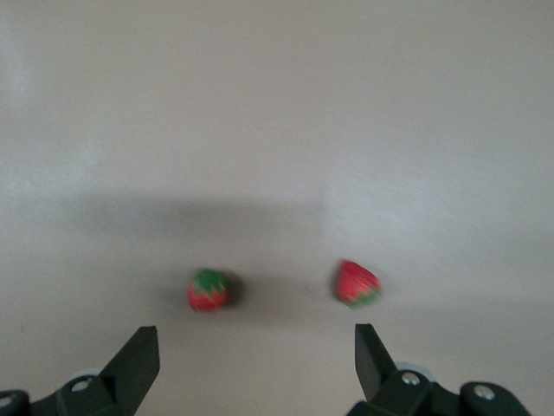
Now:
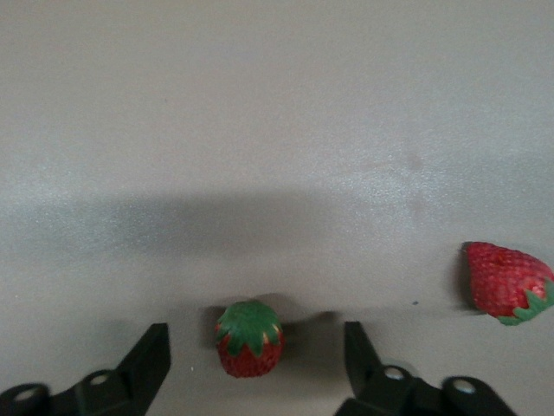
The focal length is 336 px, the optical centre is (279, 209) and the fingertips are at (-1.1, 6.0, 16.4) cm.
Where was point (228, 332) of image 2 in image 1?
[196, 284]
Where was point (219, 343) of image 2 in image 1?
[190, 289]
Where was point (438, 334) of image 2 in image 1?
[315, 308]
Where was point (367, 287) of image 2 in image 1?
[281, 273]
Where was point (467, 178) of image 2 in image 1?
[350, 222]
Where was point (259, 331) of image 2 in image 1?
[213, 286]
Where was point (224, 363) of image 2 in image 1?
[190, 303]
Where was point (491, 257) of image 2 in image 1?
[349, 269]
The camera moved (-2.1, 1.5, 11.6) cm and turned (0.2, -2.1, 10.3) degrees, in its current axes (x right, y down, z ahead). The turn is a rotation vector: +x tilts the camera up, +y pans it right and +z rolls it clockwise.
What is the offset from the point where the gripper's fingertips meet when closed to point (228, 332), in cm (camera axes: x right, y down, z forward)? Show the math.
Same point in image 1: (196, 284)
Lens distortion: small
Corrected for the turn = (196, 284) rotated by (-0.2, 2.1, -10.3) degrees = (224, 297)
Disparity in y = 297 − 332 = -35 px
Pixels from centre = 297 − 209 = 88 px
Depth = (focal length × move down − pixels from centre × move ahead) / disparity = (336 × 1.5 − 88 × 11.6) / (-35) = (504 − 1020.8) / (-35) = -516.8 / (-35) = 14.8 cm
Right of the camera = (x − centre x) × depth / focal length = (228 − 279) × 14.8 / 336 = -2.2 cm
Down from the camera = (y − centre y) × depth / focal length = (332 − 209) × 14.8 / 336 = 5.4 cm
From the fingertips = (right, down, depth) − fingertips = (-2.2, 5.4, 14.8) − (-1.1, 6.0, 16.4) = (-1.1, -0.6, -1.6) cm
Between the fingers? yes
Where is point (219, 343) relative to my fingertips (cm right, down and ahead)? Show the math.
Same point in image 1: (190, 289)
Lens distortion: small
Corrected for the turn = (190, 289) rotated by (-0.2, 2.1, -10.3) degrees = (219, 303)
Disparity in y = 303 − 343 = -40 px
Pixels from centre = 303 − 209 = 94 px
Depth = (focal length × move down − pixels from centre × move ahead) / disparity = (336 × 1.5 − 94 × 11.6) / (-40) = (504 − 1090.4) / (-40) = -586.4 / (-40) = 14.7 cm
Right of the camera = (x − centre x) × depth / focal length = (219 − 279) × 14.7 / 336 = -2.6 cm
Down from the camera = (y − centre y) × depth / focal length = (343 − 209) × 14.7 / 336 = 5.9 cm
From the fingertips = (right, down, depth) − fingertips = (-2.6, 5.9, 14.7) − (-1.1, 6.0, 16.4) = (-1.5, -0.1, -1.7) cm
Between the fingers? yes
